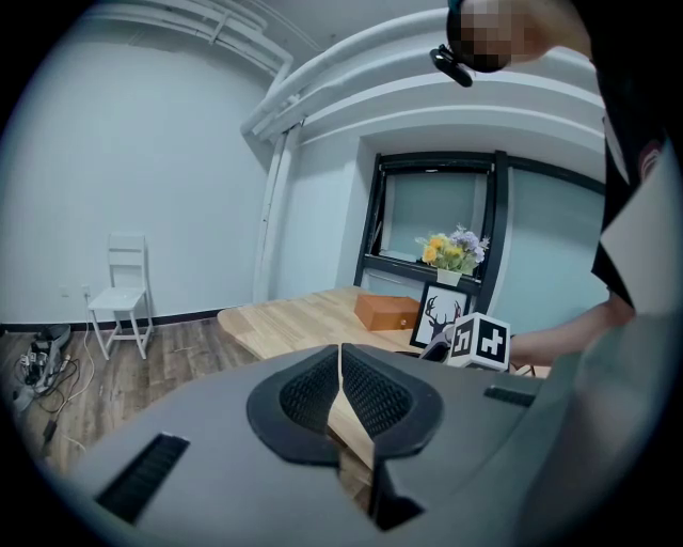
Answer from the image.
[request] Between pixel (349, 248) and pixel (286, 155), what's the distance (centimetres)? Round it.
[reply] 99
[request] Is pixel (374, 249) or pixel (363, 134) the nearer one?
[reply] pixel (363, 134)
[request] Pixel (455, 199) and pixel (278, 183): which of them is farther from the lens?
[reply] pixel (278, 183)
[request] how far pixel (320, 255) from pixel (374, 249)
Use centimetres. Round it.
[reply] 46
